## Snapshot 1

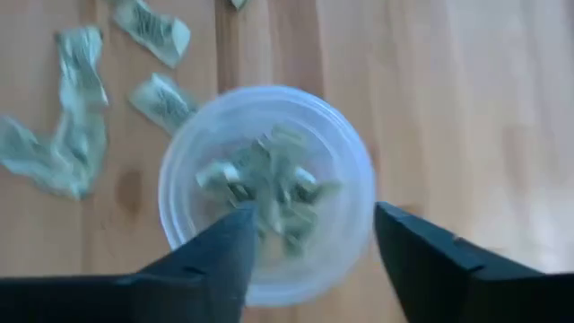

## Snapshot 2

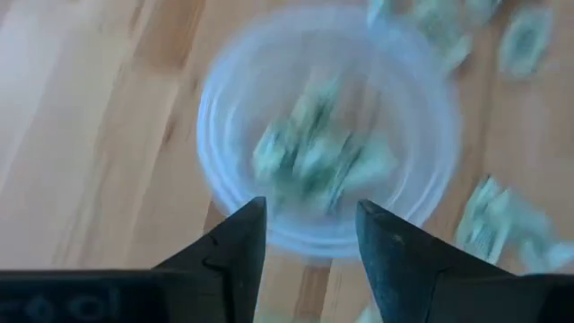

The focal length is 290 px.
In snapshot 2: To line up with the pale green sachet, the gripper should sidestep right.
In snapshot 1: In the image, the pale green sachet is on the left.
